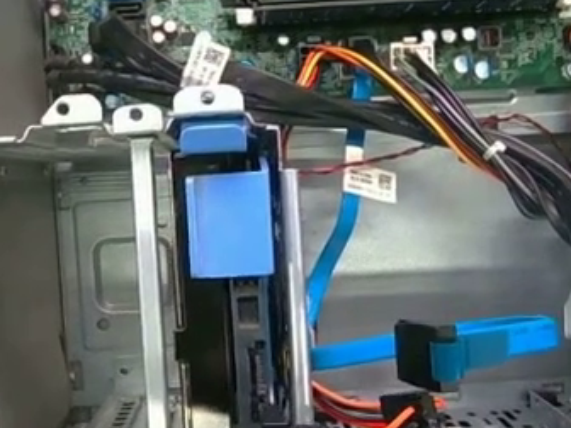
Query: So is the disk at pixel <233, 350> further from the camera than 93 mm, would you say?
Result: yes
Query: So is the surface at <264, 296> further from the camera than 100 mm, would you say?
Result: yes
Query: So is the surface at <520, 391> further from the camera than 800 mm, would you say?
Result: no
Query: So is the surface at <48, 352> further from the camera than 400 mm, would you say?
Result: no
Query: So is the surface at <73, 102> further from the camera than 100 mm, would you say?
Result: yes
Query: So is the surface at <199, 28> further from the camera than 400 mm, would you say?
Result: no
